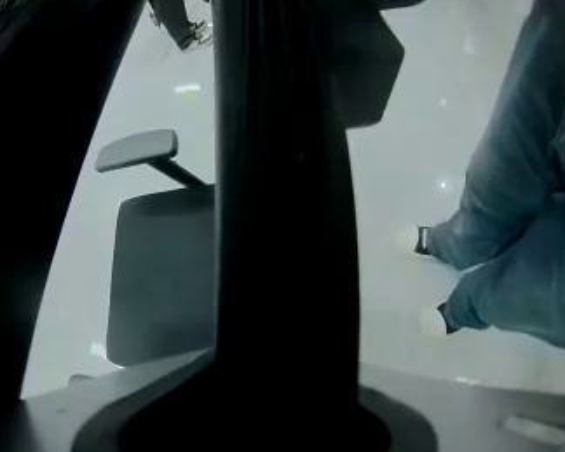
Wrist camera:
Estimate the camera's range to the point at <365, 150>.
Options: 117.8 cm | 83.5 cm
117.8 cm
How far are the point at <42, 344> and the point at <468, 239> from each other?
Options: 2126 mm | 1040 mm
2126 mm
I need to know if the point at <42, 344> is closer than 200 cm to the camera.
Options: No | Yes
Yes
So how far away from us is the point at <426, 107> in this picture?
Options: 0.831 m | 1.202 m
1.202 m
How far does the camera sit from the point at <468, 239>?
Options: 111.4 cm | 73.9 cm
73.9 cm
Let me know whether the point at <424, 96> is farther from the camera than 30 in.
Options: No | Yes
Yes
